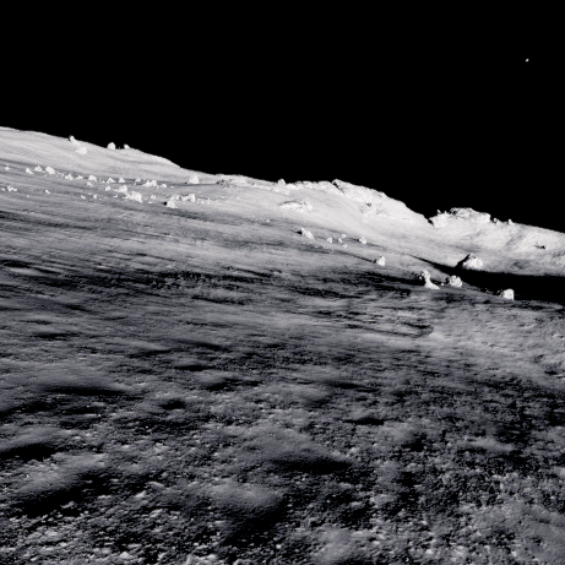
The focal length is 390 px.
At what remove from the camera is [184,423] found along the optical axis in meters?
6.35

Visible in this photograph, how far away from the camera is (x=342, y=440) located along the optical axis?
6.79m

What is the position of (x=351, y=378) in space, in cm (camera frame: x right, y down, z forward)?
(190, 265, 1050)

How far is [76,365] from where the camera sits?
25.6 feet

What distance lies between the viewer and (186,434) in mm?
6023

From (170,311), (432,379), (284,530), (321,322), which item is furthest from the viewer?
(321,322)

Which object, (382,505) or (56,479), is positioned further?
(382,505)

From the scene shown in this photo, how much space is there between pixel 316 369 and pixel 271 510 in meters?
6.16

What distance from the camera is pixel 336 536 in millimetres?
4372

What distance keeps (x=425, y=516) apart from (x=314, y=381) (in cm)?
477

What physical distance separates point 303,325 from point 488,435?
8833 millimetres

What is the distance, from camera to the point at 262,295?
20617mm

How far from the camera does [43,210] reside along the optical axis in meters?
36.4

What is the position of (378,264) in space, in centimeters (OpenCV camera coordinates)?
(1290, -230, 5194)

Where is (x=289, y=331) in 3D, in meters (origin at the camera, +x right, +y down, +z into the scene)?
(0.31, 1.88, 14.56)

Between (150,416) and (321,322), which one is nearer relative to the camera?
(150,416)

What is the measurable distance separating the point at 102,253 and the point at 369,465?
20843 mm

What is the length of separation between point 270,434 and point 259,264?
26226mm

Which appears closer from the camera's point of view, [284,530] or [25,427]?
[284,530]

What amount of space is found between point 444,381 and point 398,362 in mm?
1754

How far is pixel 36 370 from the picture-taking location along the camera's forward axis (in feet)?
23.8

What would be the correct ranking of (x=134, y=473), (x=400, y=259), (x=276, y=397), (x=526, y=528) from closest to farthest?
(x=134, y=473) → (x=526, y=528) → (x=276, y=397) → (x=400, y=259)

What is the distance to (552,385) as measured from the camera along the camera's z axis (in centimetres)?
1457
